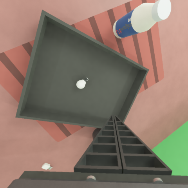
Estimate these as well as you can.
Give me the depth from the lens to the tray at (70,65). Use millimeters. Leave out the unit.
292
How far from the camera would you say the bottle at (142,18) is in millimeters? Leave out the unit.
186
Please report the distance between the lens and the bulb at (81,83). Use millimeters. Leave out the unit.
294
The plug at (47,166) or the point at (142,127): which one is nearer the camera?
plug at (47,166)
